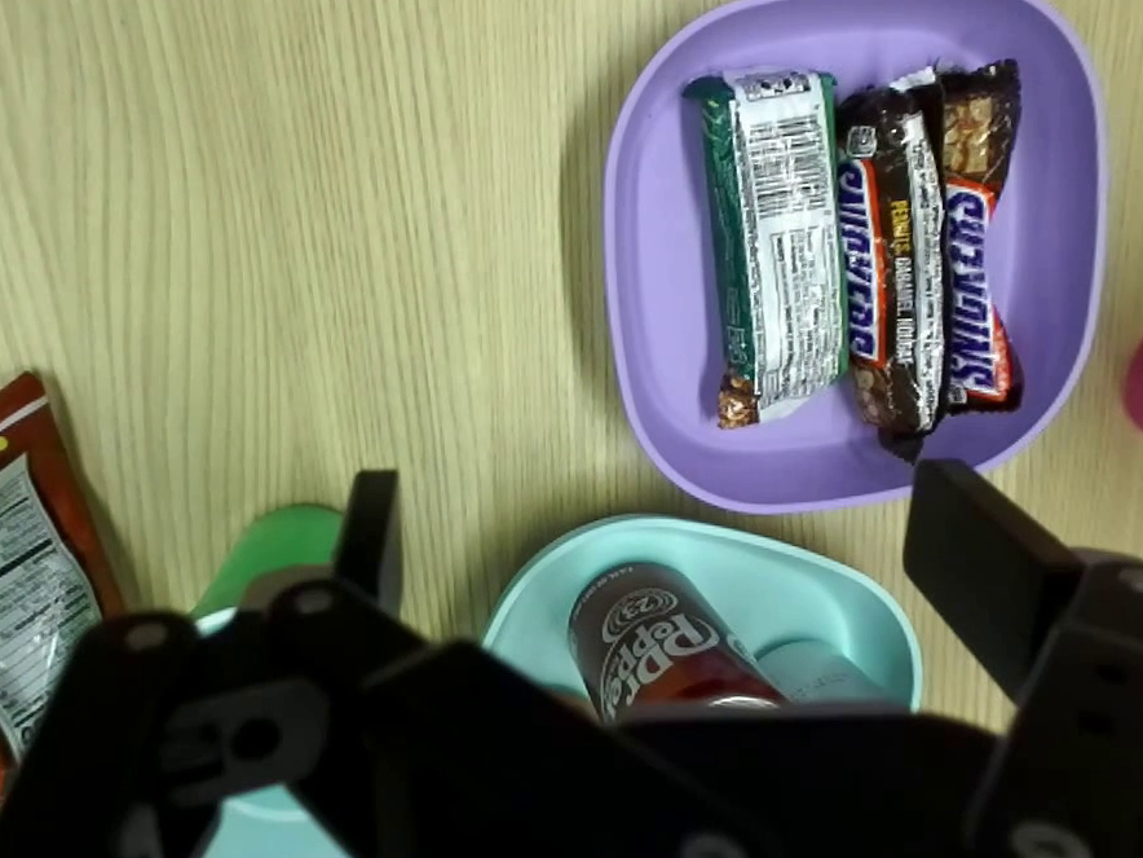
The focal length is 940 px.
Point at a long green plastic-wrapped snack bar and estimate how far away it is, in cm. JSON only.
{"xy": [764, 110], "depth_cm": 32.1}
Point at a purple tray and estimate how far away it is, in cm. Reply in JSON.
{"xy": [874, 26], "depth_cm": 33.9}
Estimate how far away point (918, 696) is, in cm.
38.3
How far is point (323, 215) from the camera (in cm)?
33.5
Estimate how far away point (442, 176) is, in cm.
33.7
